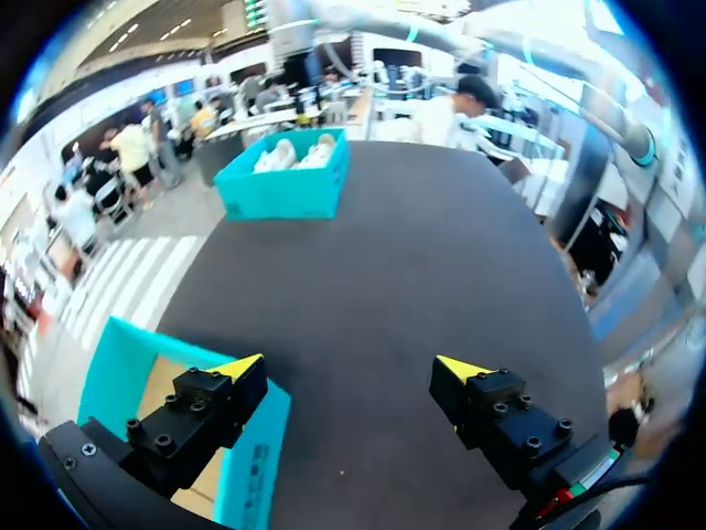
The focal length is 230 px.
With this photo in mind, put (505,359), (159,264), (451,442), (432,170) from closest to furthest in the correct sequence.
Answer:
(451,442) < (505,359) < (432,170) < (159,264)

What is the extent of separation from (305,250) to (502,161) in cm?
291.9

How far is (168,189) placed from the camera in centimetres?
280.6

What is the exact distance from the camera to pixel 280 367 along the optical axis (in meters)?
0.33

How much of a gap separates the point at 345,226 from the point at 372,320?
0.25 meters

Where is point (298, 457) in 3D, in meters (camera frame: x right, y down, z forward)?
(-0.070, 0.251, 0.234)

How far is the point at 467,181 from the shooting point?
0.70 metres

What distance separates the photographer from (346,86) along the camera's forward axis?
152.80 inches

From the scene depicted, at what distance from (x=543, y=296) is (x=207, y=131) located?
17.739ft

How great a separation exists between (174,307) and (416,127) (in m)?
1.36

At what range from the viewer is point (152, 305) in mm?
1326

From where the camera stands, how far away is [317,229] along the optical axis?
1.773 feet

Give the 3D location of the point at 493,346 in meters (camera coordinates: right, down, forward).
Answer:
(0.243, 0.128, 0.329)

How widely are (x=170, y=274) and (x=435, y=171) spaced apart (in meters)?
2.02

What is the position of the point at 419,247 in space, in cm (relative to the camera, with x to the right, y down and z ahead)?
(14.9, -4.9, 48.7)

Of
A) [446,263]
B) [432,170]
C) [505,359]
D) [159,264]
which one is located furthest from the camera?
[159,264]

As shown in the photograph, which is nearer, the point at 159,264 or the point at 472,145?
the point at 159,264

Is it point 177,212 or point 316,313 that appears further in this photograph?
point 177,212

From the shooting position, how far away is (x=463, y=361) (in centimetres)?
31.8

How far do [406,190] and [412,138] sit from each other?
75.7 centimetres

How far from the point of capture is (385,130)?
1.22 m

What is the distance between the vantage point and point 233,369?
0.286 feet

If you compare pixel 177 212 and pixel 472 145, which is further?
pixel 472 145
